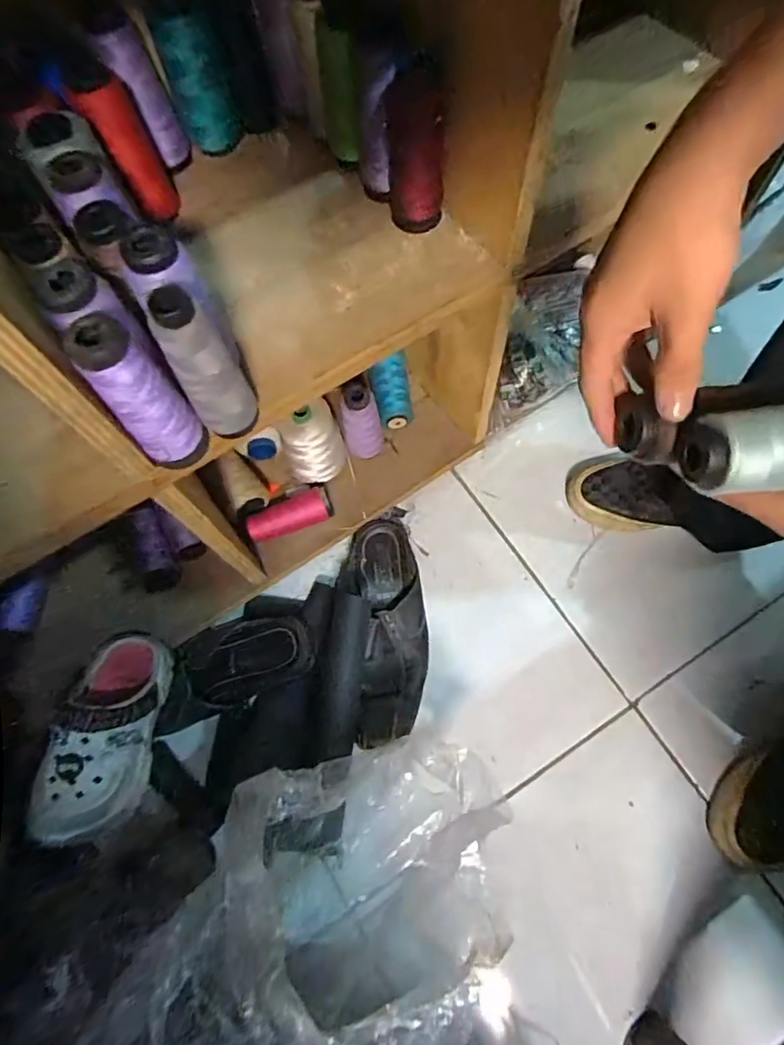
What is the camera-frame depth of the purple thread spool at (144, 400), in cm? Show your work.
Edge pixels: (81, 317), (196, 462)
True span parallel to the image plane ≈ 11.8 cm
Span in pixels = sqrt((196 - 81)^2 + (462 - 317)^2) = 185 px
Focal length ≈ 530 px
Depth = focal length * true span / span in pixels = 530 * 11.8 / 185 = 33.8 cm
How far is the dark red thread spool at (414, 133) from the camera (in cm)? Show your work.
Edge pixels: (414, 56), (414, 234)
True span parallel to the image plane ≈ 14.0 cm
Span in pixels = 234 - 56 = 178 px
Depth = focal length * true span / span in pixels = 530 * 14.0 / 178 = 41.7 cm
